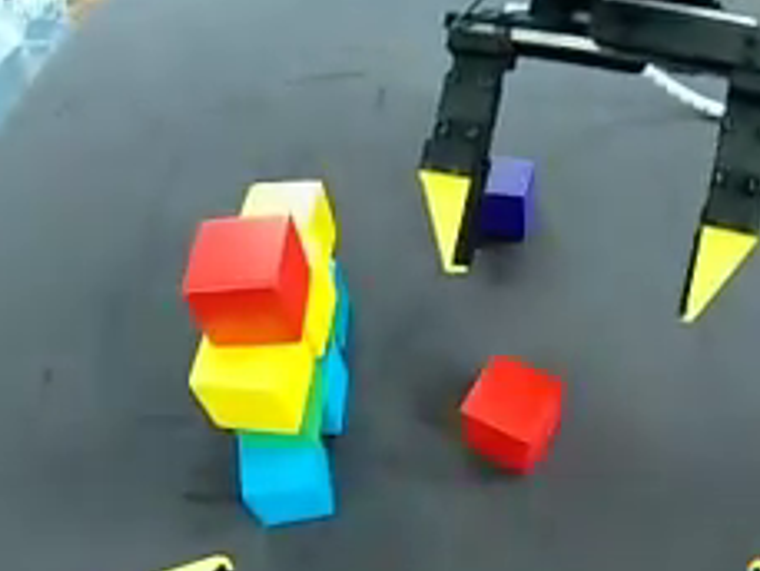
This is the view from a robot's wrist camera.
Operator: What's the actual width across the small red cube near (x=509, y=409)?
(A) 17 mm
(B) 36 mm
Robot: B
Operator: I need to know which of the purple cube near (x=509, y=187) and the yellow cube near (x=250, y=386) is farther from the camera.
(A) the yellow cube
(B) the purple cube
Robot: B
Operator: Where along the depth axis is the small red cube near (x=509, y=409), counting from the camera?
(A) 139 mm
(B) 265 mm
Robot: B
